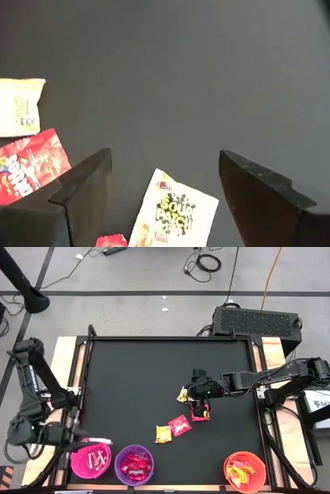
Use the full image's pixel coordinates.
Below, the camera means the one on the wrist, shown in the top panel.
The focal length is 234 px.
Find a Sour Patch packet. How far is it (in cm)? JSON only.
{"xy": [172, 217], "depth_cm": 23.1}
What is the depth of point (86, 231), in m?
0.074
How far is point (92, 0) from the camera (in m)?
0.337
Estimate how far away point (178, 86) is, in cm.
30.2
